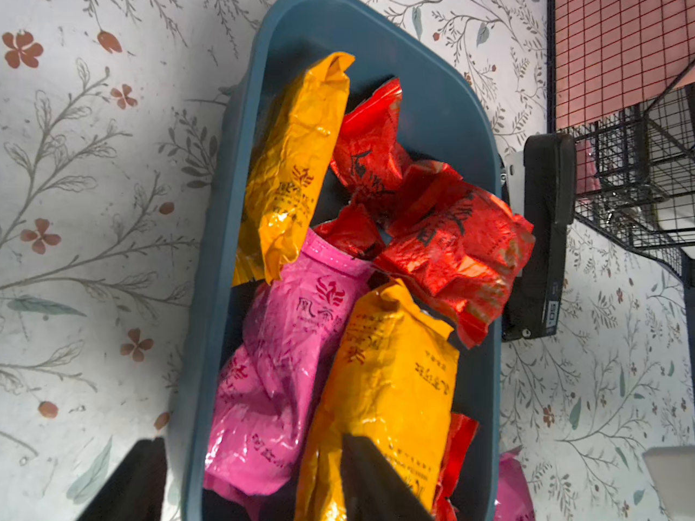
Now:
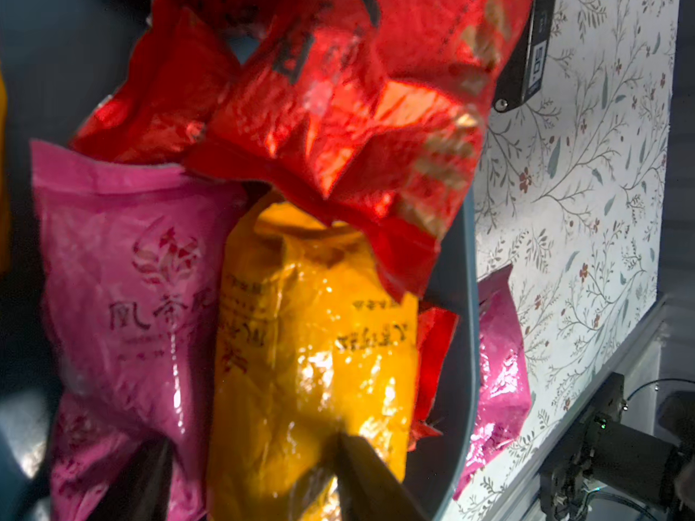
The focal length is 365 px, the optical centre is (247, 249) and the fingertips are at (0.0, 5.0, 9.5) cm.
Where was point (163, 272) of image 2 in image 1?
[326, 296]
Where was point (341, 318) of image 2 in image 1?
[419, 354]
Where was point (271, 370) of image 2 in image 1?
[379, 364]
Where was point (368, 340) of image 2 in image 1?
[428, 376]
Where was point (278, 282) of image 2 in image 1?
[393, 319]
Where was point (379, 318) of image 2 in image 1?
[435, 369]
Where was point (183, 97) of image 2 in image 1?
[358, 235]
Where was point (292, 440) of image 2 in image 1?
[382, 410]
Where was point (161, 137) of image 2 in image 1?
[344, 246]
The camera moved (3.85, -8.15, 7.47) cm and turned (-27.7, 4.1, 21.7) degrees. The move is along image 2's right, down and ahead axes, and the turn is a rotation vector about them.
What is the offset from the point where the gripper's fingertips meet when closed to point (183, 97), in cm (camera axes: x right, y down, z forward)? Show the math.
Same point in image 1: (358, 235)
Lens distortion: small
With the camera's turn undone = (358, 235) rotated by (27.7, -4.1, -21.7) degrees = (295, 1)
Parallax in x = 295 - 183 = 112 px
Pixels from centre = 295 - 247 = 48 px
Depth = (focal length × move right - pixels from centre × move ahead) / parallax = (365 × 3.85 - 48 × 7.47) / 112 = (1405.25 - 358.56) / 112 = 1046.69 / 112 = 9.3 cm
Right of the camera ≈ -1.6 cm
Down from the camera ≈ -3.7 cm
From the fingertips = (right, down, depth) - fingertips = (-1.6, -3.7, 9.3) - (0.0, 5.0, 9.5) = (-1.6, -8.7, -0.2) cm
If I closed now, would that point be between the fingertips? no
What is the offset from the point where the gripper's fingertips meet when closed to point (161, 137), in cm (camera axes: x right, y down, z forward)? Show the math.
Same point in image 1: (344, 246)
Lens distortion: small
With the camera's turn undone = (344, 246) rotated by (27.7, -4.1, -21.7) degrees = (284, 21)
Parallax in x = 284 - 161 = 123 px
Pixels from centre = 284 - 247 = 37 px
Depth = (focal length × move right - pixels from centre × move ahead) / parallax = (365 × 3.85 - 37 × 7.47) / 123 = (1405.25 - 276.39) / 123 = 1128.86 / 123 = 9.2 cm
Right of the camera ≈ -2.2 cm
Down from the camera ≈ -2.6 cm
From the fingertips = (right, down, depth) - fingertips = (-2.2, -2.6, 9.2) - (0.0, 5.0, 9.5) = (-2.2, -7.6, -0.3) cm
If I closed now, would that point be between the fingertips? no
